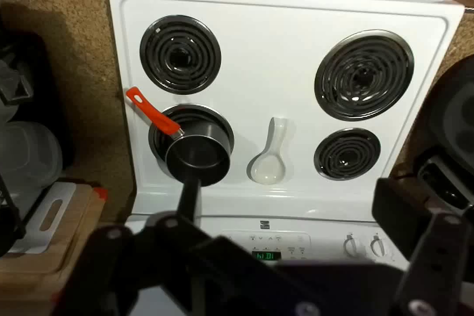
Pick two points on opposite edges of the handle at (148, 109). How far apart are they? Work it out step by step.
True size ~ 15.0 cm
Edges: (127, 90), (176, 134)
Size in the image = sqrt((176 - 127)**2 + (134 - 90)**2) = 66 px
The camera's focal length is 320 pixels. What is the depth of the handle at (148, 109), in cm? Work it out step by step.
Depth = focal length * true size / size in the image = 320 * 15.0 / 66 = 72.7 cm
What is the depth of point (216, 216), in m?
0.925
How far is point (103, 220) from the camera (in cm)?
107.1
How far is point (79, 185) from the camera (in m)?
0.885
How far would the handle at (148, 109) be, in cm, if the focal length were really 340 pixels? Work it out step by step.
Depth = focal length * true size / size in the image = 340 * 15.0 / 66 = 77.3 cm
